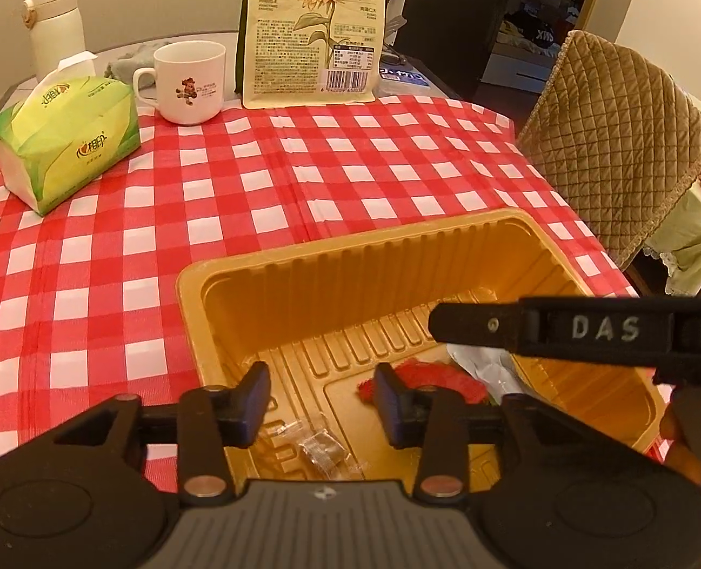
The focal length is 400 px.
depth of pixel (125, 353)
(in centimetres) 23.6 cm
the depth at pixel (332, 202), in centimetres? 36.8 cm
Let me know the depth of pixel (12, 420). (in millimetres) 182 mm
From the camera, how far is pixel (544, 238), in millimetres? 301 mm
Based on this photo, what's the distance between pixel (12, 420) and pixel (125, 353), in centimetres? 9.8 cm
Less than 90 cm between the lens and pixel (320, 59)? yes
